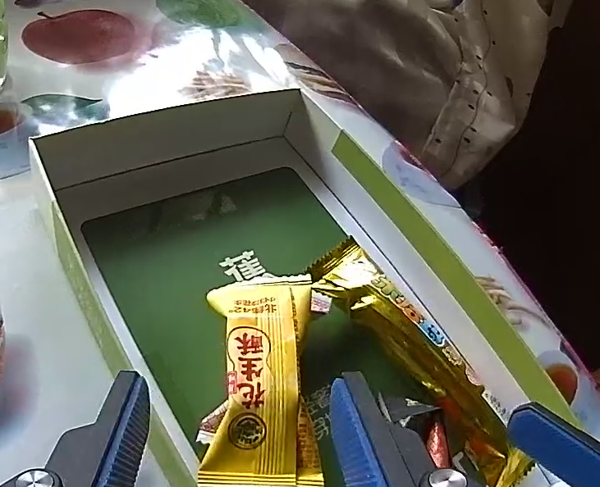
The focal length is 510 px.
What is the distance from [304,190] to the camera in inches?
10.49

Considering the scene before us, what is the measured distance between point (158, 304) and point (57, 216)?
55mm

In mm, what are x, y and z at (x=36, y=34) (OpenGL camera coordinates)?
(-181, 150, -299)

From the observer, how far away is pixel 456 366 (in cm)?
19.5

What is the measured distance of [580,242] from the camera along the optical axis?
857 millimetres

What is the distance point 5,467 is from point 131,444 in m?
0.08

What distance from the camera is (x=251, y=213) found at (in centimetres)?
24.4

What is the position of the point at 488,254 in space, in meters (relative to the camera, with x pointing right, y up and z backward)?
(0.112, -0.006, -0.285)

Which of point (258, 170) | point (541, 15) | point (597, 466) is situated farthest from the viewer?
point (541, 15)

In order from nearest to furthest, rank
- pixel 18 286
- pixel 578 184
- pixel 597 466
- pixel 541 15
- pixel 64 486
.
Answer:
pixel 64 486 < pixel 597 466 < pixel 18 286 < pixel 541 15 < pixel 578 184

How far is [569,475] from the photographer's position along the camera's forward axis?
14.6cm

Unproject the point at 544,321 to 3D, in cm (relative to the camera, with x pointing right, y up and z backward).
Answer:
(14.4, -4.4, -26.8)

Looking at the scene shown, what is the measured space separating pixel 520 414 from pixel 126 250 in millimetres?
172

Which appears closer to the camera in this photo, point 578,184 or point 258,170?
point 258,170

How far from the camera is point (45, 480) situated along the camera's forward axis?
0.233 ft

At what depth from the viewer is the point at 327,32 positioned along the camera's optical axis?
58.0cm

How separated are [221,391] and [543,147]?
0.81 m

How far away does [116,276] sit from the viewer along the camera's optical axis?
0.20 metres

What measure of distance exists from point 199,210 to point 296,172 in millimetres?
64

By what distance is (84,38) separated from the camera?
1.017ft

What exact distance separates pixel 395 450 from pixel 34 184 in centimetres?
18.4

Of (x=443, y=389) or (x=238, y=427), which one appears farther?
(x=443, y=389)

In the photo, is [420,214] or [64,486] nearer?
[64,486]
